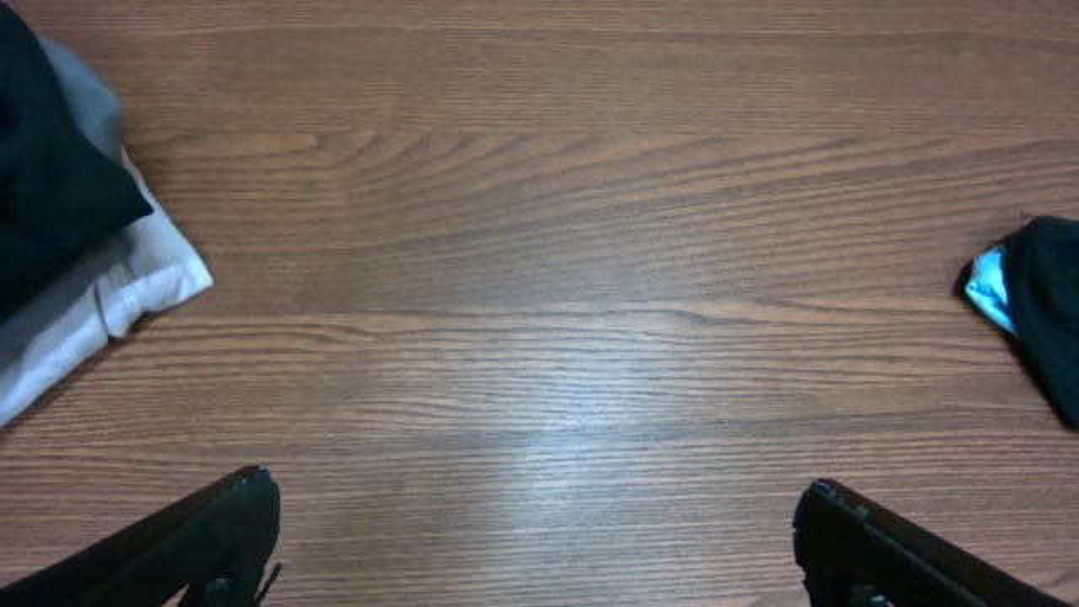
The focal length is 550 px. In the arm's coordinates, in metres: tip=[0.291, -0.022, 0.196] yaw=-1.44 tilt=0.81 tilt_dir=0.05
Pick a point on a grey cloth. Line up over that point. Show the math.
Grey cloth: at (91, 98)
Spot straight below the gripper: (501, 502)
Gap right in the picture ≈ -0.210 m
Gap up in the picture ≈ 0.183 m
Picture right, in the arm's axes = (cos(yaw), sin(yaw)) = (cos(-1.44), sin(-1.44)) = (0.130, -0.991)
Picture up, in the arm's axes = (-sin(yaw), cos(yaw)) = (0.991, 0.130)
Move = gap right · picture right + gap up · picture up = -0.210 · (0.130, -0.991) + 0.183 · (0.991, 0.130) = (0.154, 0.232) m
Target = tip + move = (0.291, -0.022) + (0.154, 0.232) = (0.445, 0.210) m
Length of the move = √(0.154² + 0.232²) = 0.278 m
Lined up already (within 0.02 m)? 0.278 ≥ 0.02, so no
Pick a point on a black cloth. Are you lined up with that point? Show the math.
Black cloth: at (1042, 245)
Spot straight below the gripper: (501, 502)
Gap right in the picture ≈ 0.328 m
Gap up in the picture ≈ 0.153 m
Picture right, in the arm's axes = (cos(yaw), sin(yaw)) = (cos(-1.44), sin(-1.44)) = (0.130, -0.991)
Picture up, in the arm's axes = (-sin(yaw), cos(yaw)) = (0.991, 0.130)
Move = gap right · picture right + gap up · picture up = 0.328 · (0.130, -0.991) + 0.153 · (0.991, 0.130) = (0.194, -0.305) m
Target = tip + move = (0.291, -0.022) + (0.194, -0.305) = (0.485, -0.327) m
Length of the move = √(0.194² + (-0.305)²) = 0.361 m
Lined up (within 0.02 m)? 0.361 ≥ 0.02, so no
